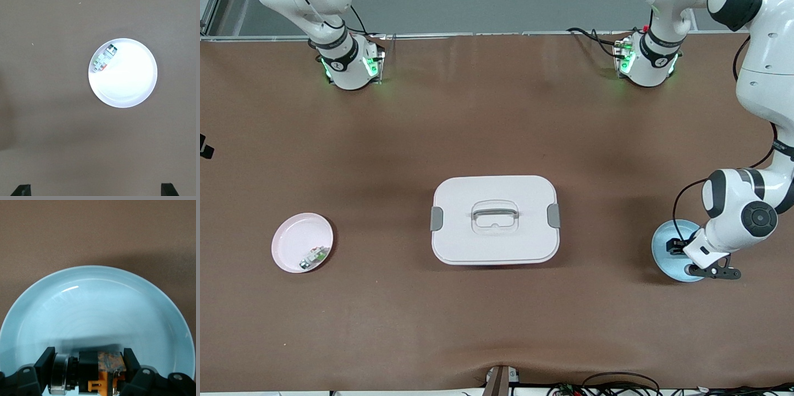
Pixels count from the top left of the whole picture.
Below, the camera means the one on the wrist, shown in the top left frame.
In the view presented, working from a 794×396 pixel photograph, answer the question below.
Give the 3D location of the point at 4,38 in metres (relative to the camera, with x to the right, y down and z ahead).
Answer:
(-0.255, -0.162, 0.622)

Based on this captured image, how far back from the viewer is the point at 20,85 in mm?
637

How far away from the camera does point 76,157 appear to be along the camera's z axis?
0.65 meters

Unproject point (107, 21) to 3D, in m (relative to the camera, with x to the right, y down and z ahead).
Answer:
(0.027, -0.202, 0.590)

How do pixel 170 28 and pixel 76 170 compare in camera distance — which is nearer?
pixel 170 28

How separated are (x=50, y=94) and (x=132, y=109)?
0.23 metres

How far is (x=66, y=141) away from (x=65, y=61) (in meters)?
0.23

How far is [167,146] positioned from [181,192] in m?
0.15

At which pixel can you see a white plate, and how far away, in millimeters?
(124, 82), 604 millimeters

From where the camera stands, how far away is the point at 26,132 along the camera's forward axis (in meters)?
0.66

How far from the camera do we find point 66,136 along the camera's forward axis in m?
0.65

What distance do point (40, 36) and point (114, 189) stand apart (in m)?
0.49

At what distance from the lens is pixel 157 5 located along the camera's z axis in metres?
0.57

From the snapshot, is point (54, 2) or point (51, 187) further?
point (51, 187)

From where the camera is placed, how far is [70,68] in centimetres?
61.7

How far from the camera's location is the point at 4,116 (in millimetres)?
653

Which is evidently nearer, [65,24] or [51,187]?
[65,24]

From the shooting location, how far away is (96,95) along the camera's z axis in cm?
60.4
